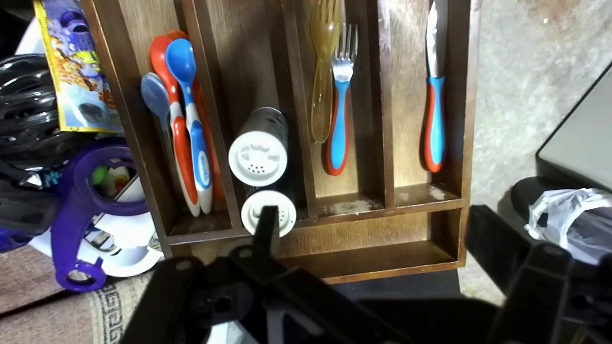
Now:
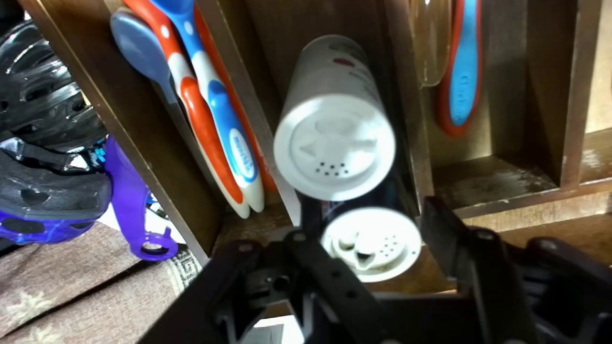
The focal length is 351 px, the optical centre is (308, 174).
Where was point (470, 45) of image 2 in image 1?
[342, 124]
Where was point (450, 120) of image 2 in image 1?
[331, 165]
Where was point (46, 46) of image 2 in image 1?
[36, 78]
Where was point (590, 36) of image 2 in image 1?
[389, 128]
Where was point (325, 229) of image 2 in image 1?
[246, 200]
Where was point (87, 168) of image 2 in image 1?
[40, 186]
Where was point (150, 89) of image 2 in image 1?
[151, 120]
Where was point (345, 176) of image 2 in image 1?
[262, 173]
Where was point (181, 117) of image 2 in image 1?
[168, 140]
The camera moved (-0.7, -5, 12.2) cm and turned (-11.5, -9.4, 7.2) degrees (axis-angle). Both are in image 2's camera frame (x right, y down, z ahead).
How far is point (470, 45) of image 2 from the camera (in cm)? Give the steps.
Match in image 1: (342, 124)
Lens distortion: small
Without the rotation = (342, 124) rotated by (11.5, 9.4, -7.2) degrees = (393, 38)
Shift in x = 393 - 470 = -77 px
Pixels from centre = 393 - 308 = 85 px
Depth = (focal length * move right - pixels from centre * move ahead) / shift = (351 * (-0.7) - 85 * 12.2) / (-77) = (-245.7 - 1037) / (-77) = -1282.7 / (-77) = 16.7 cm
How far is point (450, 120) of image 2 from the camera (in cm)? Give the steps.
Match in image 1: (331, 165)
Lens distortion: small
Without the rotation = (331, 165) rotated by (11.5, 9.4, -7.2) degrees = (385, 85)
Shift in x = 385 - 450 = -65 px
Pixels from centre = 385 - 308 = 77 px
Depth = (focal length * move right - pixels from centre * move ahead) / shift = (351 * (-0.7) - 77 * 12.2) / (-65) = (-245.7 - 939.4) / (-65) = -1185.1 / (-65) = 18.2 cm
